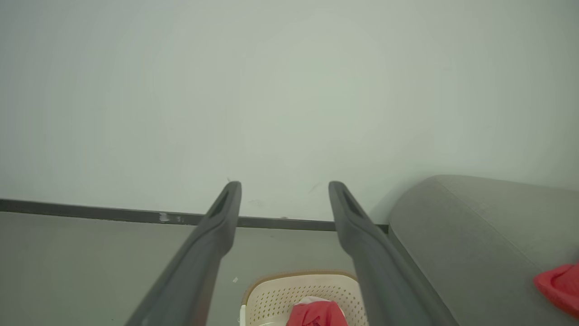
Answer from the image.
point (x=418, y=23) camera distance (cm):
47
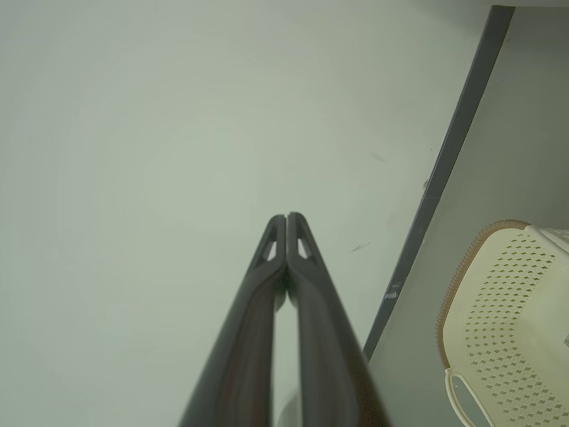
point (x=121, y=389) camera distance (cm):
93
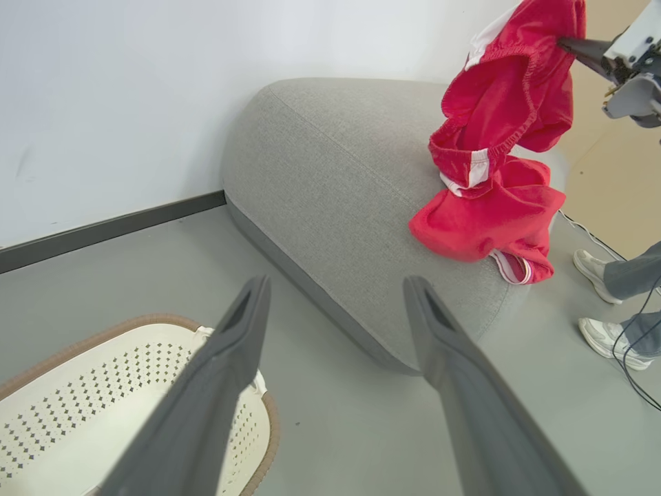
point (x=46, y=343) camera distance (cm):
47
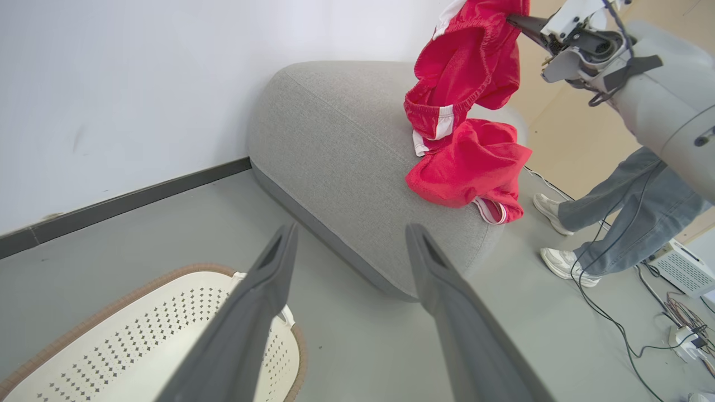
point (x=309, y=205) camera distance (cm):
58
